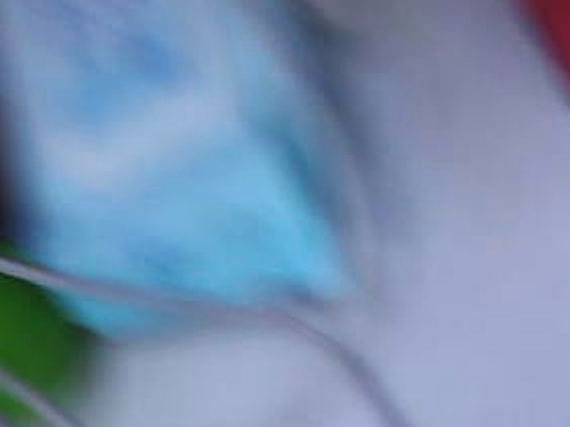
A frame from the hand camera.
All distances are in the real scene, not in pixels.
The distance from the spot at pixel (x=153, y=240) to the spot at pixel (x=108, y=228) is 0.6 inches.
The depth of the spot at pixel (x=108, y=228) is 11.8 inches.
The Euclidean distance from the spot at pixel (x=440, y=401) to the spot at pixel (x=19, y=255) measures 6.1 inches.
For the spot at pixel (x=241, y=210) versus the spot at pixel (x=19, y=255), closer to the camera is the spot at pixel (x=241, y=210).
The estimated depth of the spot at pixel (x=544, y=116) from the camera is 10.1 inches.
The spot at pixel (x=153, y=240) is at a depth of 11.7 inches.
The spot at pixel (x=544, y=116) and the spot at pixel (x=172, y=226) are 4.5 inches apart.
